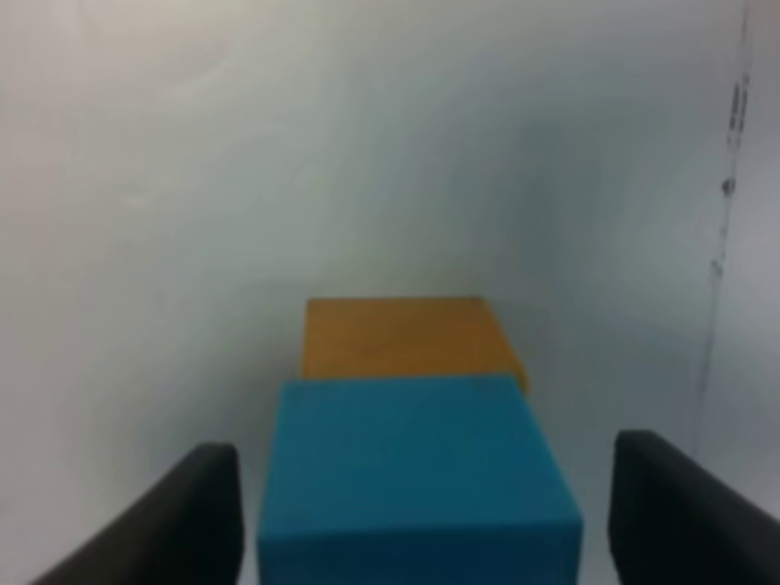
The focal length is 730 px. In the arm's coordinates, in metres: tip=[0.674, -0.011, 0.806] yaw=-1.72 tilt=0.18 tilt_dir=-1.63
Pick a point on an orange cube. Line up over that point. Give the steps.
Orange cube: pixel (408, 335)
Where the gripper would land: (415, 485)
Offset right in the image: about 0.008 m
Offset up in the image: about 0.008 m
Image right, in the arm's axes = (cos(yaw), sin(yaw)) = (cos(-1.72), sin(-1.72)) = (-0.149, -0.989)
Image up, in the arm's axes = (-sin(yaw), cos(yaw)) = (0.989, -0.149)
Move = offset right * image right + offset up * image up = 0.008 * (-0.149, -0.989) + 0.008 * (0.989, -0.149) = (0.007, -0.009) m
New position = tip + move = (0.674, -0.011) + (0.007, -0.009) = (0.681, -0.020) m
Distance to move = sqrt(0.007^2 + (-0.009)^2) = 0.011 m
Lined up before the move (within 0.02 m)? 0.011 < 0.02, so yes
